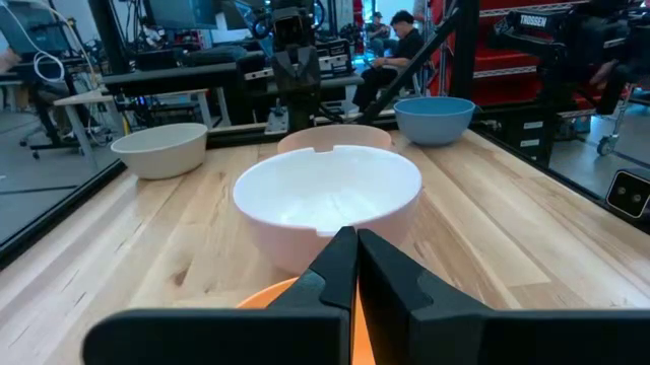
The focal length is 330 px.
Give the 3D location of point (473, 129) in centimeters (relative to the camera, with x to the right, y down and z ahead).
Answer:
(31.7, -12.3, 71.1)

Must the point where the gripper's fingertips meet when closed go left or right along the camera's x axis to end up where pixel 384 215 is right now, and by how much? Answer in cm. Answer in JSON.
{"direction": "right", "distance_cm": 3.2}

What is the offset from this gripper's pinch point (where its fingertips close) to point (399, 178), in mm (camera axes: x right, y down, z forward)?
(65, -26, 236)

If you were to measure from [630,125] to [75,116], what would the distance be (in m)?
4.923

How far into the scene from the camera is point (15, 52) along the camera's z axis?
3289 millimetres

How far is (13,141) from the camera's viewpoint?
12.913 ft

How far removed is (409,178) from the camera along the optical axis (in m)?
0.325

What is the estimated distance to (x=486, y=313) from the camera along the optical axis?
36 millimetres

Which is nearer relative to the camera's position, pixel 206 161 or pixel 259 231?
pixel 259 231

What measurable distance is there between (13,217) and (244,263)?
3090 millimetres

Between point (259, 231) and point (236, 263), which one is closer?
point (259, 231)

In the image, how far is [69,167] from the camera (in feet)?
11.045

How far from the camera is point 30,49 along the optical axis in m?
3.344

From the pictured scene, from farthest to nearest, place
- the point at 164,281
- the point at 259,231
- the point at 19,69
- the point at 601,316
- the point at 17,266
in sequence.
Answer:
the point at 19,69
the point at 17,266
the point at 164,281
the point at 259,231
the point at 601,316

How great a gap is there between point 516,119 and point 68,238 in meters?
0.892

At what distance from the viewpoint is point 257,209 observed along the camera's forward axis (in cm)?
33.9

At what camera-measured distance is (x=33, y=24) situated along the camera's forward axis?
3338mm

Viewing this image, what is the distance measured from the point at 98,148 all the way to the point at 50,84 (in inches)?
30.48

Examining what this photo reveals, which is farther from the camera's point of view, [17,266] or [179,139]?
[179,139]

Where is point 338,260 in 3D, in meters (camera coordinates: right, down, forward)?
(0.003, 0.018, 0.079)

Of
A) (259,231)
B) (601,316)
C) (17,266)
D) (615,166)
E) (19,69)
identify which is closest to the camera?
(601,316)

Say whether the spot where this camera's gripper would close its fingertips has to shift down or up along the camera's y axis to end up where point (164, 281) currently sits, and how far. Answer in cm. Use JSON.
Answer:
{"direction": "down", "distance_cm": 8.2}

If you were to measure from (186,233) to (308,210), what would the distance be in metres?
0.169

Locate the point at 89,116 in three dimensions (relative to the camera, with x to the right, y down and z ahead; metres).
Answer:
(-2.672, -0.787, 3.656)

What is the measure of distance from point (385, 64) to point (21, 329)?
11.203ft

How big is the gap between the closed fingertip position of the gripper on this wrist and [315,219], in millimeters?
272

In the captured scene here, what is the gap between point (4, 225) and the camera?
234.3 centimetres
